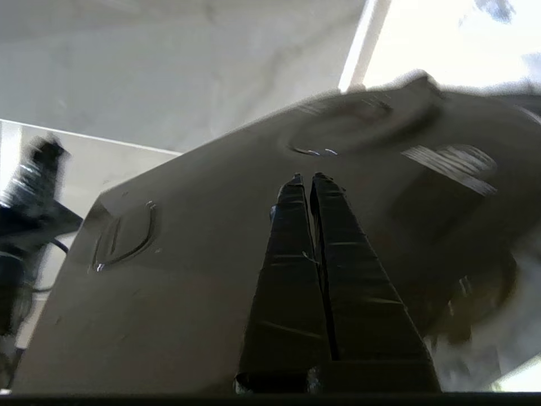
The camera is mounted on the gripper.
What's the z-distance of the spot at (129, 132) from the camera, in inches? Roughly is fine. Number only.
28
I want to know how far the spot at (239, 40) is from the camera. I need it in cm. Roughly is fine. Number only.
68
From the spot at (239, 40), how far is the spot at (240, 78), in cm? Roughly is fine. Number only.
7
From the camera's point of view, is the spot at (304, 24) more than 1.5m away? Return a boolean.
False
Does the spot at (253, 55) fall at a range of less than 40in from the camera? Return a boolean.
True
